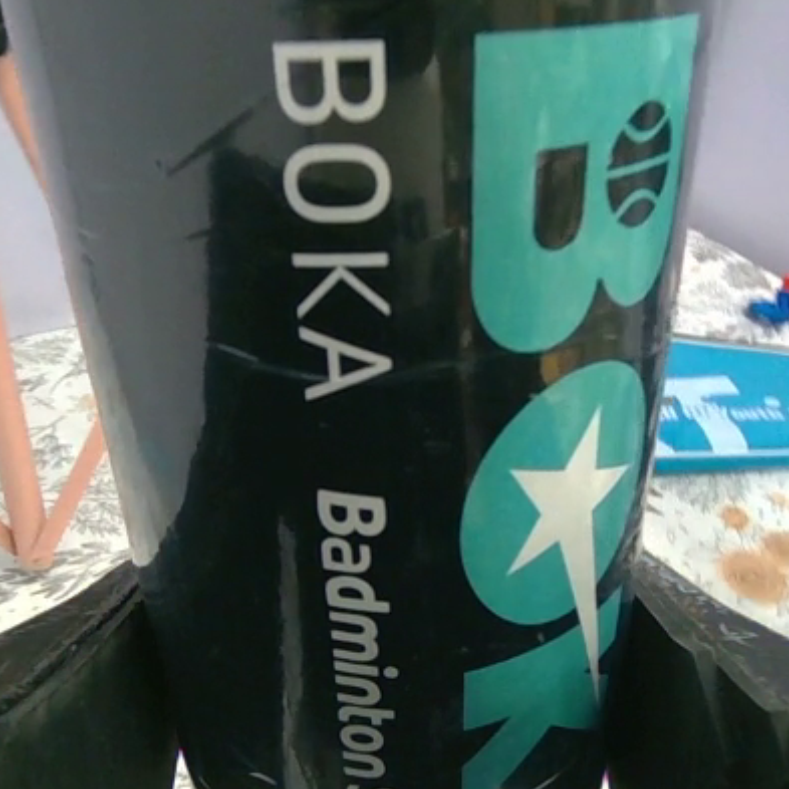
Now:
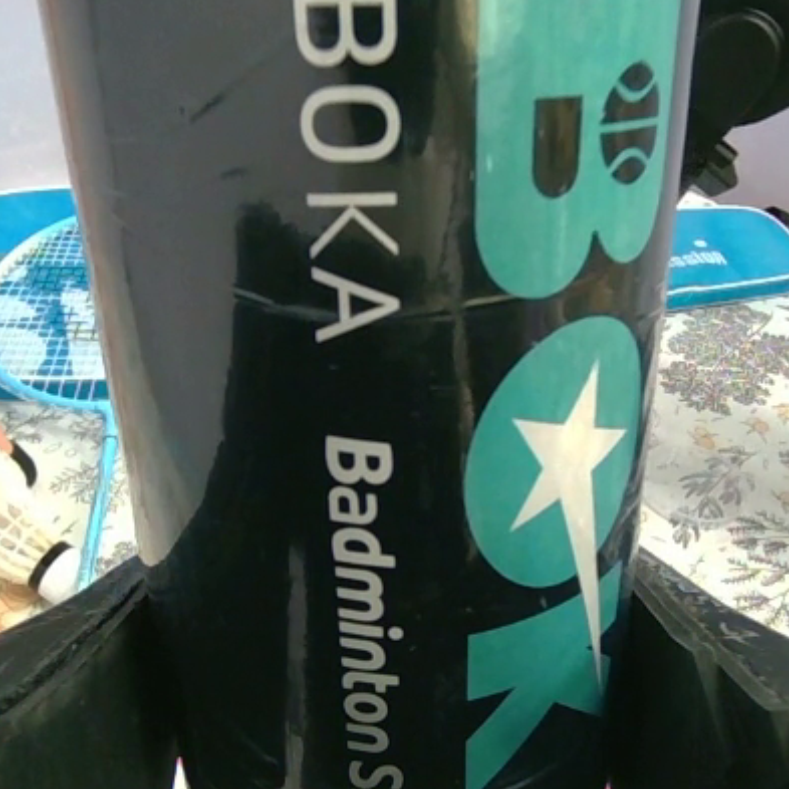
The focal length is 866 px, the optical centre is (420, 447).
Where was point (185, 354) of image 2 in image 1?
moved
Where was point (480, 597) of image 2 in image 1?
moved
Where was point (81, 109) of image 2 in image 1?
moved
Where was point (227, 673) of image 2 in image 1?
on the gripper
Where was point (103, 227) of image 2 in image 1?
moved
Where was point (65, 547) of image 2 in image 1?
hidden
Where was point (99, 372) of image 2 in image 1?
hidden
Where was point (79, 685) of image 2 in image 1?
on the gripper
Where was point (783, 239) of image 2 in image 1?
out of view
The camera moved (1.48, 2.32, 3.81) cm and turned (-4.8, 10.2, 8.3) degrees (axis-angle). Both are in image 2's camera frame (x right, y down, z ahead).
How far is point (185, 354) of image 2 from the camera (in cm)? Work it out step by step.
Same point in image 1: it moved, so can't triangulate
Estimated depth: about 7.6 cm
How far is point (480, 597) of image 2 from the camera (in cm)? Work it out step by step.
Same point in image 1: it moved, so can't triangulate
Estimated depth: about 8.4 cm
